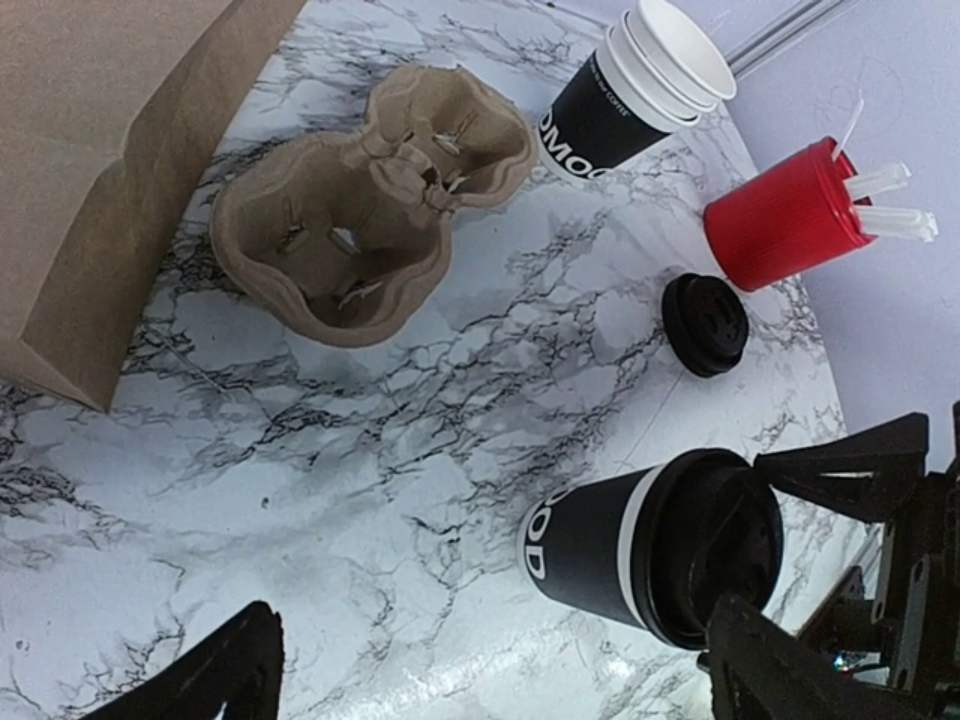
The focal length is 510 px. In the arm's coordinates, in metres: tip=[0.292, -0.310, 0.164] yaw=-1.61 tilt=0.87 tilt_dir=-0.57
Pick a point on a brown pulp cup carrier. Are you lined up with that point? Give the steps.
Brown pulp cup carrier: at (332, 233)
Going straight down, the gripper lands at: (327, 564)
Error right in the picture ≈ -0.010 m
Error up in the picture ≈ 0.172 m
Picture right, in the arm's axes = (cos(yaw), sin(yaw)) = (cos(-1.61), sin(-1.61)) = (-0.039, -0.999)
Picture up, in the arm's axes = (-sin(yaw), cos(yaw)) = (0.999, -0.039)
Move = error right × picture right + error up × picture up = -0.010 × (-0.039, -0.999) + 0.172 × (0.999, -0.039) = (0.172, 0.003) m
New position = tip + move = (0.292, -0.310) + (0.172, 0.003) = (0.464, -0.307) m
Length of the move = √(0.172² + 0.003²) = 0.172 m
Lined up (within 0.02 m)? 0.172 ≥ 0.02, so no
